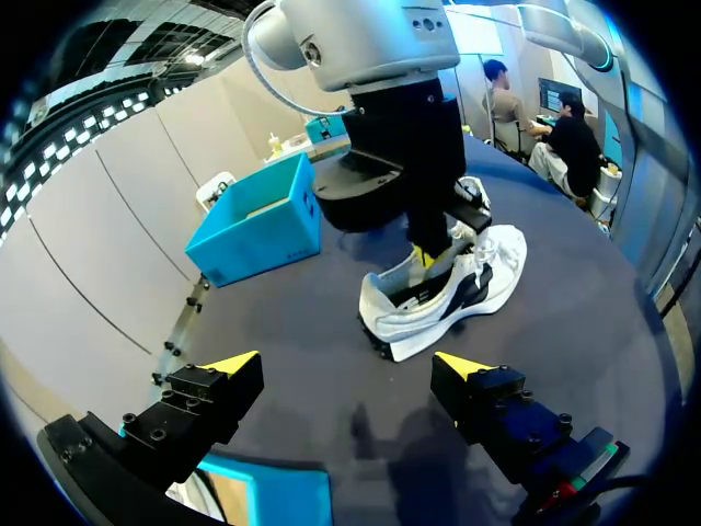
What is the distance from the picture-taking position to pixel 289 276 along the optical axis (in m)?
0.477

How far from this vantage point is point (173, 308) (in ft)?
5.469

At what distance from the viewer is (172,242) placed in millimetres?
1702

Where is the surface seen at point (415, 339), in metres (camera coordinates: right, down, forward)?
(0.085, 0.089, 0.276)

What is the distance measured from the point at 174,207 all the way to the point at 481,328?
8.062 feet

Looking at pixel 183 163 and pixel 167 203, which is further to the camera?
pixel 183 163

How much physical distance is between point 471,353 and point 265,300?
38.4 cm

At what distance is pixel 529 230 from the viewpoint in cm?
35.1

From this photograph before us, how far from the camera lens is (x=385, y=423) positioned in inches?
9.21

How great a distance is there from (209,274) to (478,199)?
567mm

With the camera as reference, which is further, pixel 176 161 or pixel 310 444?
pixel 176 161

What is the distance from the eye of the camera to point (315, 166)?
3.120 ft

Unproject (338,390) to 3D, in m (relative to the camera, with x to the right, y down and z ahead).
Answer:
(-0.013, 0.164, 0.282)

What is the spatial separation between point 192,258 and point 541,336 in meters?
0.688

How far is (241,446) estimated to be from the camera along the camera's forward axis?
0.807 ft

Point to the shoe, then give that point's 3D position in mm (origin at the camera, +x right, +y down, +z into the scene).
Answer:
(449,295), at (113, 30, 242)

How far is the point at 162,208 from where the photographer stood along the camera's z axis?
1589mm

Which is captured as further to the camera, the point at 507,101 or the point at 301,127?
the point at 301,127
